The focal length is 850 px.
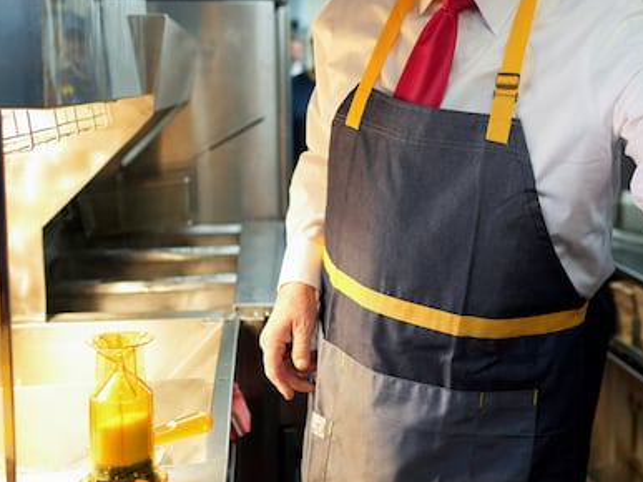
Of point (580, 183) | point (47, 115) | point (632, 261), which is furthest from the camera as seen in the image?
point (632, 261)

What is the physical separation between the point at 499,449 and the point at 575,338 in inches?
8.2

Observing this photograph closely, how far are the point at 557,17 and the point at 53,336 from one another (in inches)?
56.3

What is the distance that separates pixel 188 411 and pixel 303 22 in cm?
1159

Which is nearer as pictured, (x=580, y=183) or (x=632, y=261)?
(x=580, y=183)

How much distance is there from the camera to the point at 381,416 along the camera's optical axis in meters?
1.35

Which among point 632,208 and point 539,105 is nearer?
point 539,105

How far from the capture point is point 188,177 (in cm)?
341

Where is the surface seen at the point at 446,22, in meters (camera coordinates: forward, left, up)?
(1.35, -0.20, 0.35)

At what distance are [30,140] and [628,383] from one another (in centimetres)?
237

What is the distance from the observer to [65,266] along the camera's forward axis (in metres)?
3.05

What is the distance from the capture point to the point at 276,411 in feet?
7.79

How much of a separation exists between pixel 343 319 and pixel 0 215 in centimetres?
57

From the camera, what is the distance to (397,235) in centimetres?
133

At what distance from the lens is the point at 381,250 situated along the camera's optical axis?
53.3 inches

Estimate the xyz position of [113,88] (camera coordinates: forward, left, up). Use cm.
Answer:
(122, 28, 21)

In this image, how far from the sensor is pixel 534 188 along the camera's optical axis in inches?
48.4

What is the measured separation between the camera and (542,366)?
128 cm

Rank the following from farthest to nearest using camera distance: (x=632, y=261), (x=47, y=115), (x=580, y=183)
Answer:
1. (x=632, y=261)
2. (x=47, y=115)
3. (x=580, y=183)

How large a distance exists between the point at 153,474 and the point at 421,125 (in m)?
0.65

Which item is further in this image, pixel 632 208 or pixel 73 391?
pixel 632 208

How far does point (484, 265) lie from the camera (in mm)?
1260

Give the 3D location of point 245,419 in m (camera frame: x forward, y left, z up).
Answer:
(1.96, 0.16, -0.39)
